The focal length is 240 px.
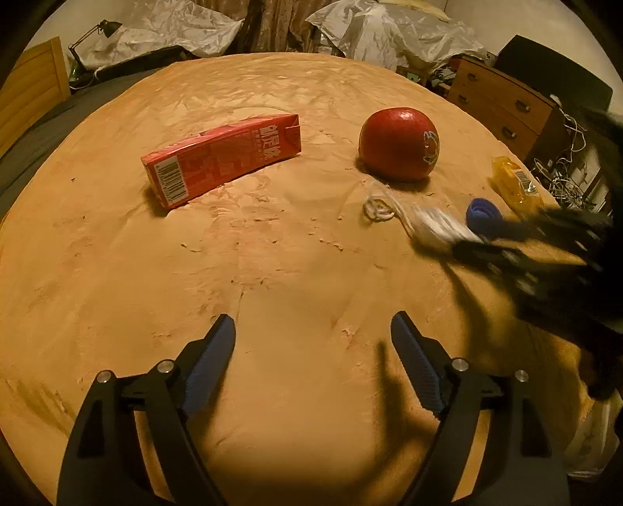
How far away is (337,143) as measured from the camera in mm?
237

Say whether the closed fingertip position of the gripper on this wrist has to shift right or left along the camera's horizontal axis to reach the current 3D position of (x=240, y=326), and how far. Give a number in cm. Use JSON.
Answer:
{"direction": "left", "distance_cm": 3.7}

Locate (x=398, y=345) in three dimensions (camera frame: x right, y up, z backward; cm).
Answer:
(3.9, -4.1, -10.2)

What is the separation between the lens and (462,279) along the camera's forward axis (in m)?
0.153

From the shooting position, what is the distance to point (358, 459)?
8.1cm

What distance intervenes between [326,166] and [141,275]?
0.554 feet

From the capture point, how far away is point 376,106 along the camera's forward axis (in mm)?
377

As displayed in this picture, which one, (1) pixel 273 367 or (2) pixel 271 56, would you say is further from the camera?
(2) pixel 271 56

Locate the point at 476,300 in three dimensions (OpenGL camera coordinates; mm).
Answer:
(117, -31, -143)

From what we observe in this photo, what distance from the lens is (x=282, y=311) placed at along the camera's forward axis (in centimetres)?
12.1

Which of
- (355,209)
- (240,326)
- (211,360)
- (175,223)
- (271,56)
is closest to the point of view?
(211,360)

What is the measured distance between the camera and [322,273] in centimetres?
13.9

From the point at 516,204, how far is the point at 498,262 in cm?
20.0

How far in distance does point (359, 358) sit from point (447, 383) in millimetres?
52

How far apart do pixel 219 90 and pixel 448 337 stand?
506mm

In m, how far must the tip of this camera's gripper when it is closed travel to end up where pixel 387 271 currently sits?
0.055

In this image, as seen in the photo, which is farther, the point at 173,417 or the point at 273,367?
the point at 273,367

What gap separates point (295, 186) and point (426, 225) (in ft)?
0.334

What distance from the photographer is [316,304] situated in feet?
0.417

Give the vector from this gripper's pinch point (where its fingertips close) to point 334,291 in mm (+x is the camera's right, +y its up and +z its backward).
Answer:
(11, 16, -3)

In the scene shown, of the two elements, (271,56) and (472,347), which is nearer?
(472,347)

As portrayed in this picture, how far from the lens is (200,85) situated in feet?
1.264

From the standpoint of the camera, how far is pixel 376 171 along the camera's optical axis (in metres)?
0.200

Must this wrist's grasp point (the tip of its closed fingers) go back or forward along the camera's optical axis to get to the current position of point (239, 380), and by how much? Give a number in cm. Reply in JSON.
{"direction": "back", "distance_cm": 3.4}

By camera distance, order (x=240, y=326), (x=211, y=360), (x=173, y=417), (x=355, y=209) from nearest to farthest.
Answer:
(x=173, y=417)
(x=211, y=360)
(x=240, y=326)
(x=355, y=209)

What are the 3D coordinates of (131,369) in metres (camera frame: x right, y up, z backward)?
(-0.094, -0.057, -0.085)

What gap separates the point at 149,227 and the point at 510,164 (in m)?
0.399
